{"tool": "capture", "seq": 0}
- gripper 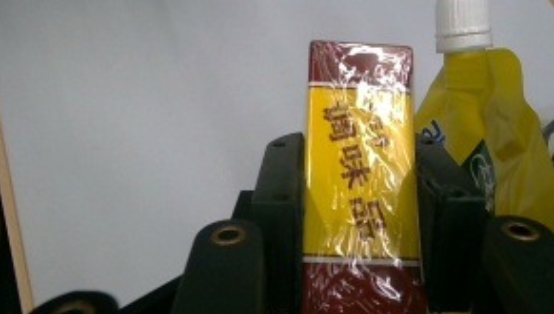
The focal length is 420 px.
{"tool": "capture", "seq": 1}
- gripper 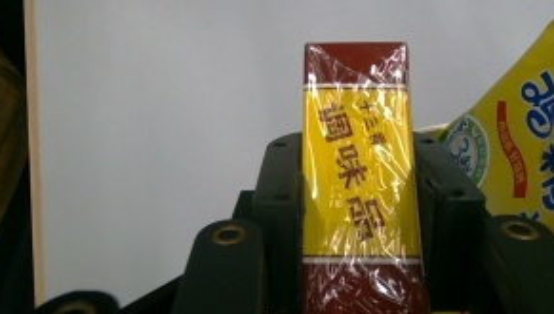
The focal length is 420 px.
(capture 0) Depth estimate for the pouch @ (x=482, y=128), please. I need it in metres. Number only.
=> 0.144
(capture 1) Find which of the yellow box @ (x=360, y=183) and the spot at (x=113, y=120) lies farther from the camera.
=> spot at (x=113, y=120)
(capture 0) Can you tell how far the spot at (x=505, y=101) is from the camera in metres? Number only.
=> 0.124
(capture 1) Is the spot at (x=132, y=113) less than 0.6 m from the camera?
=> Yes
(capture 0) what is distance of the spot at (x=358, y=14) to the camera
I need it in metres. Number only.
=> 0.375
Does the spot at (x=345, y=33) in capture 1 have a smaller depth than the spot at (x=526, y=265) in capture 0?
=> No
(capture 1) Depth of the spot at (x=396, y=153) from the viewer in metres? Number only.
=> 0.090
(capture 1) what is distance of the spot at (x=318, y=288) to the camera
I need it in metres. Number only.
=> 0.083
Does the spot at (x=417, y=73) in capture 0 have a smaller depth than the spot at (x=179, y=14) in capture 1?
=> No
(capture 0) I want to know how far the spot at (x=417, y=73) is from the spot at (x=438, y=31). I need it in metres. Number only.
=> 0.220
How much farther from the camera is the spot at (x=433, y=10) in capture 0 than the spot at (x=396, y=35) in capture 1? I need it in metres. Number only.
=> 0.088
